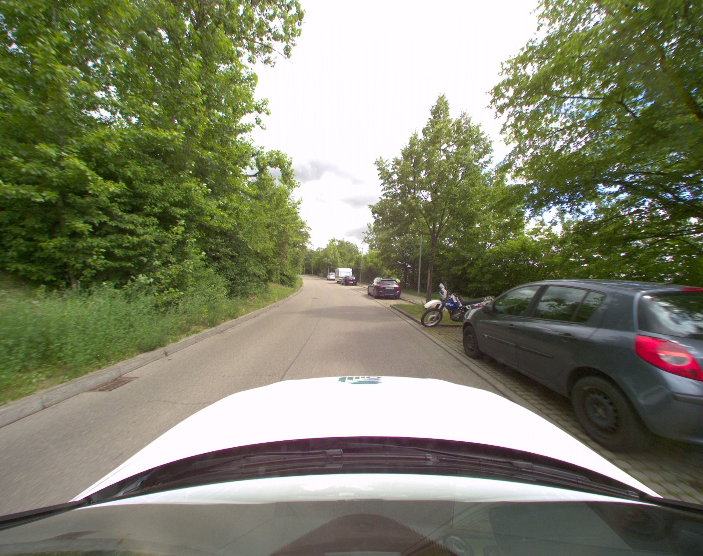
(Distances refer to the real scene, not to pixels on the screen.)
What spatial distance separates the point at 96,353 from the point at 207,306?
10.8 feet

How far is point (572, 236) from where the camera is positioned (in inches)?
319

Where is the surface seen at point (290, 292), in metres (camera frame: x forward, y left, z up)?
(20.16, 5.04, -1.23)

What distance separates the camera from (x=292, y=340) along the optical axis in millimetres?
6550

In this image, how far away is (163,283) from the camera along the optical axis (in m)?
6.12

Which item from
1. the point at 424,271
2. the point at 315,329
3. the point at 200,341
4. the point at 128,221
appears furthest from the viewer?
the point at 424,271

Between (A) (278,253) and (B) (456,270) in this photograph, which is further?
(B) (456,270)

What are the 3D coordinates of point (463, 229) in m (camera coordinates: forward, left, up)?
(9.88, -4.03, 1.72)

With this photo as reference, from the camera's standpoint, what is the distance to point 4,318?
333cm

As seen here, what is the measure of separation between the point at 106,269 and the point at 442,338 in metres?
7.44

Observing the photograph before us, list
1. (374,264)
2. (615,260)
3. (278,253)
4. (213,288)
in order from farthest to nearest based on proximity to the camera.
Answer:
(374,264) → (278,253) → (615,260) → (213,288)

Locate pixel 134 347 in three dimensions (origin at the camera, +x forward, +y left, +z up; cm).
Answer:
(466, 393, -124)

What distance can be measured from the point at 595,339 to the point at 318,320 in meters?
8.06

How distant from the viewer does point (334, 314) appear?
427 inches

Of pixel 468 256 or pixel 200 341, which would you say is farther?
pixel 468 256

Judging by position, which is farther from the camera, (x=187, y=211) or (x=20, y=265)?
(x=187, y=211)

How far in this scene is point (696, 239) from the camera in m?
8.15

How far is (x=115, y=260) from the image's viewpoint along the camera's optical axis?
5.64 m

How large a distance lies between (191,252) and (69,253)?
7.06 feet

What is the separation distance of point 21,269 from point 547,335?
27.9 ft

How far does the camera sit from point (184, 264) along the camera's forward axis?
7.18m

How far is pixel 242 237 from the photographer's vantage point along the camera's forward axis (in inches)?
373

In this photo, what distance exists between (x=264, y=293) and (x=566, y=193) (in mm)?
13014
